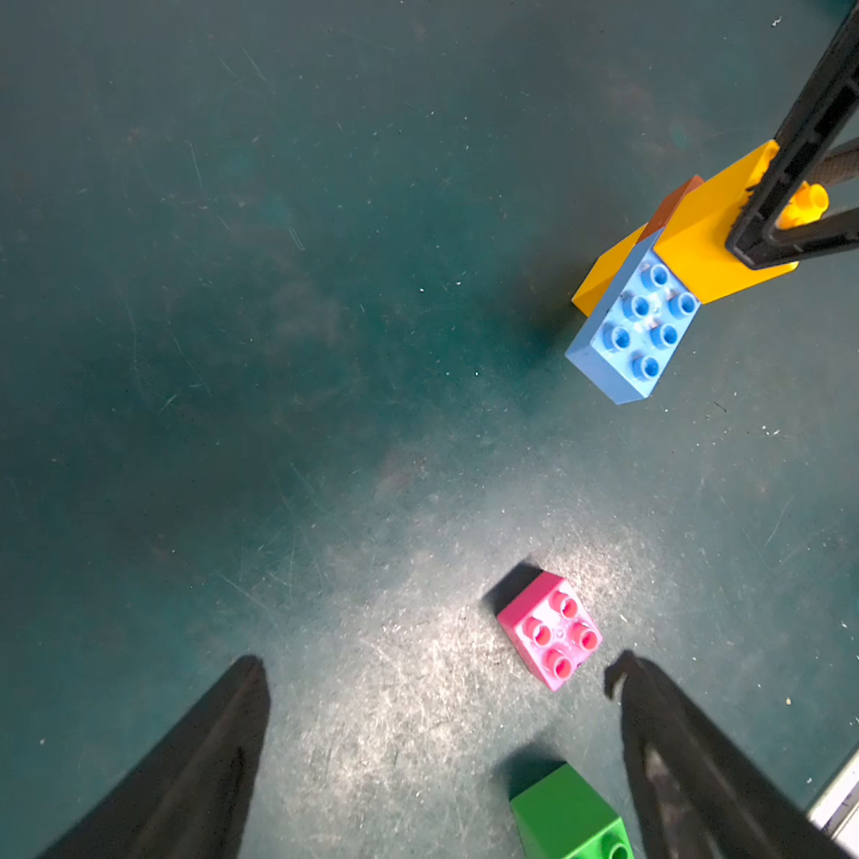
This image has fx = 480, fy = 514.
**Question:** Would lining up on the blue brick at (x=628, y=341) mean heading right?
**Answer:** Yes.

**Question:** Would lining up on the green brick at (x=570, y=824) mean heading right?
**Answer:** Yes.

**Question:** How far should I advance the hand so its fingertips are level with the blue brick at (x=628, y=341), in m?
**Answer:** Looks like 0.109 meters.

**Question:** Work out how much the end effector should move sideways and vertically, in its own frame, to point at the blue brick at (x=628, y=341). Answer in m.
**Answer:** Aligning the claw with the blue brick at (x=628, y=341) in gripper coordinates takes 0.068 meters to the right and 0.031 meters up.

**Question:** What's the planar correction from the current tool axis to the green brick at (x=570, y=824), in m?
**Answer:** It's 0.049 meters to the right and 0.126 meters down in the gripper's frame.

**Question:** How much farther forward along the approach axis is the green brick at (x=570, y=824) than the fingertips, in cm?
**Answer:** 3.7 centimeters.

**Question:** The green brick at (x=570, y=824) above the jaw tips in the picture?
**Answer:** No.

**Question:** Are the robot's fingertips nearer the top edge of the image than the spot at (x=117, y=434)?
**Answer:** No.

